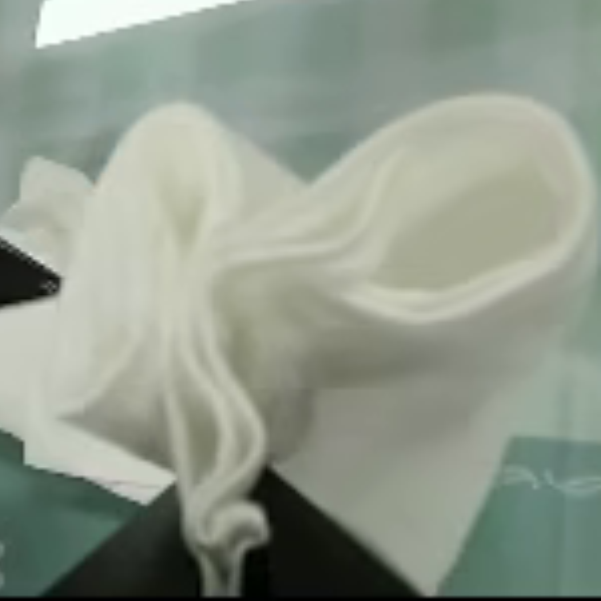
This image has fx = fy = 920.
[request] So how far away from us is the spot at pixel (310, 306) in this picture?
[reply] 222 millimetres
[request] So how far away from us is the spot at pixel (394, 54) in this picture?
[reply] 501 millimetres
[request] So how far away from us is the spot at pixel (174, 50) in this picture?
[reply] 582 millimetres
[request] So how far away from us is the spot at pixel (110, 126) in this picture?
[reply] 597 millimetres
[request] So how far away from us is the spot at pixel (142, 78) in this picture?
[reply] 591 millimetres
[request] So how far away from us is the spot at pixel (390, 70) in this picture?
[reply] 499 millimetres
